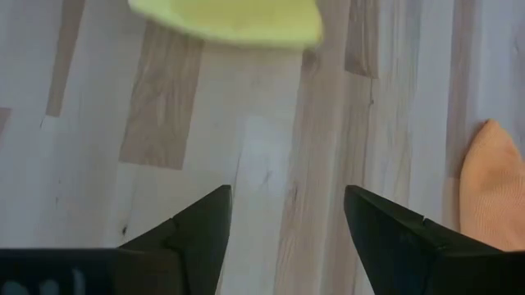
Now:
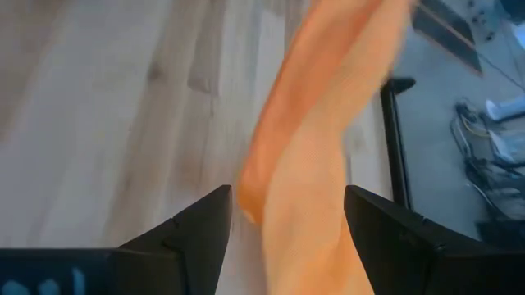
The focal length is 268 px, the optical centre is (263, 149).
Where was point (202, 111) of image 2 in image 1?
[361, 100]
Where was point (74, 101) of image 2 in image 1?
[237, 105]
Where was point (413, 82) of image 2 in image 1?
out of view
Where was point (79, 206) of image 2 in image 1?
[255, 219]
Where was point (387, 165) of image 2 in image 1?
out of view
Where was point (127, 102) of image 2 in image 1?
[286, 100]
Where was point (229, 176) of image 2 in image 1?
[391, 177]
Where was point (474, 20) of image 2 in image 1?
out of view
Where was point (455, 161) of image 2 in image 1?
out of view
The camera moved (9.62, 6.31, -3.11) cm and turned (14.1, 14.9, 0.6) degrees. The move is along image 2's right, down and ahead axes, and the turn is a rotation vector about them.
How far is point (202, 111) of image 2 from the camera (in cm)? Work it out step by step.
In image 1: (361, 100)
Lens distortion: small
With the camera's turn undone = (361, 100) rotated by (-14.1, -14.9, -0.6) degrees = (286, 167)
Parallax in x = 286 − 202 = 84 px
Pixels from centre = 286 − 263 = 23 px
Depth = (focal length × move right − pixels from centre × move ahead) / parallax = (268 × 9.62 − 23 × (-3.11)) / 84 = (2578.16 − (-71.53)) / 84 = 2649.69 / 84 = 31.5 cm
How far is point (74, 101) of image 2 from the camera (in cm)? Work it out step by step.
In image 1: (237, 105)
Lens distortion: small
With the camera's turn undone = (237, 105) rotated by (-14.1, -14.9, -0.6) degrees = (163, 172)
Parallax in x = 163 − 74 = 89 px
Pixels from centre = 163 − 263 = -100 px
Depth = (focal length × move right − pixels from centre × move ahead) / parallax = (268 × 9.62 − (-100) × (-3.11)) / 89 = (2578.16 − 311) / 89 = 2267.16 / 89 = 25.5 cm
